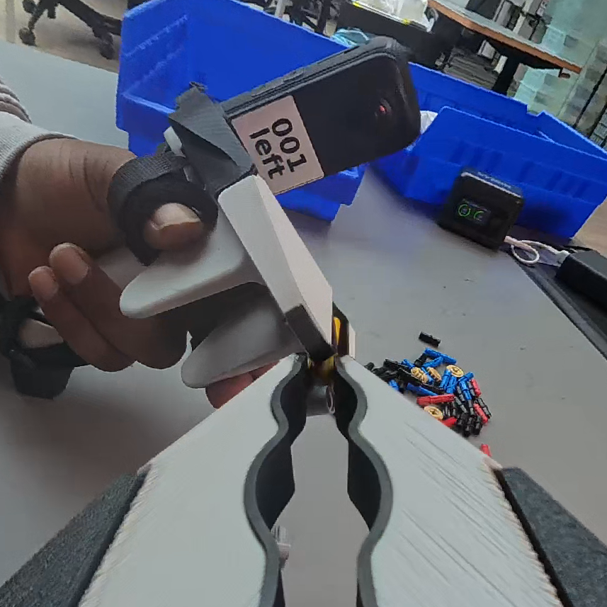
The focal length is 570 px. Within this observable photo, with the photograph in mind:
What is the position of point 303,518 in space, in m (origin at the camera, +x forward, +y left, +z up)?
(0.247, 0.000, -0.101)

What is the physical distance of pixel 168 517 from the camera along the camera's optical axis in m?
0.082

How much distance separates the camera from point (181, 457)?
96 millimetres

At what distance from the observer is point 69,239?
24.9cm

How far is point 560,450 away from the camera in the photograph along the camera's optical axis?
35.5 centimetres

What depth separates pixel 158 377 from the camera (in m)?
0.303

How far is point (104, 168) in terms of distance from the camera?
0.756 ft

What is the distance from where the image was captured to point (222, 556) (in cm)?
7.4

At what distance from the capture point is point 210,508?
0.084m

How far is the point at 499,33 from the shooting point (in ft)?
10.574
